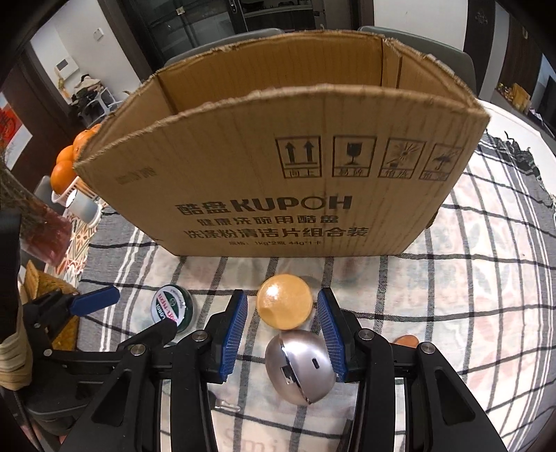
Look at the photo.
Operator: does the surface at [302, 82] sit closer to the lens than the surface at [135, 258] does
Robot: Yes
Operator: Which is further off, the surface at [254, 269] or the surface at [205, 351]?
Robot: surface at [254, 269]
Operator: the surface at [263, 105] further from lens than the surface at [280, 197]
Robot: No
Operator: is the surface at [351, 83] closer than 40 cm to the camera
Robot: Yes
Operator: Could you tell me how far apart the surface at [351, 83] and the surface at [135, 258] really are? Measure in cm. Just the number.
Robot: 32
Operator: How far is the surface at [254, 269] located from the surface at [263, 105]? Measure in cm. Just the number.
Robot: 16
Operator: The surface at [205, 351] to the surface at [302, 82], how far? Measure in cm. Just the number.
Robot: 22
